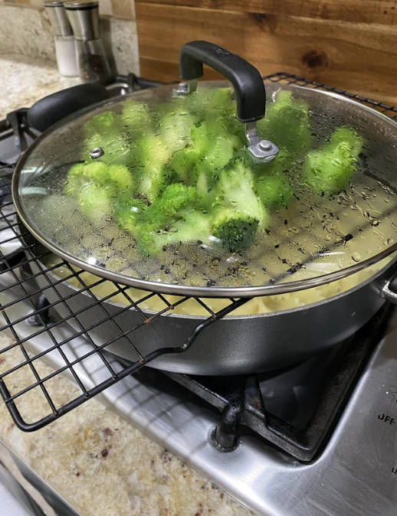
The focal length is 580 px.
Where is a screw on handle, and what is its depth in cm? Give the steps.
Location: (229, 70)
Edge pixels: (184, 44), (264, 105)
Apparent size = √((264 - 184)² + (105 - 44)²) = 101 px
Real size ≈ 7.0 cm
Distance = focal length · real size / apparent size = 580 · 7.0 / 101 = 40.2 cm
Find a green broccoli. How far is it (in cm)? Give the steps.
Location: (236, 208)
Edge pixels: (235, 161), (237, 251)
Apparent size = √((237 - 235)² + (251 - 161)²) = 90 px
Real size ≈ 6.1 cm
Distance = focal length · real size / apparent size = 580 · 6.1 / 90 = 39.3 cm
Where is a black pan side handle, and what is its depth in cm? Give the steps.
Location: (64, 104)
Edge pixels: (27, 120), (104, 86)
Apparent size = √((104 - 27)² + (120 - 86)²) = 84 px
Real size ≈ 8.6 cm
Distance = focal length · real size / apparent size = 580 · 8.6 / 84 = 59.4 cm
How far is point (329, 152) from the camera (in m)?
0.433
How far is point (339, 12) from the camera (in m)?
0.601
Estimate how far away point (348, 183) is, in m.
0.414
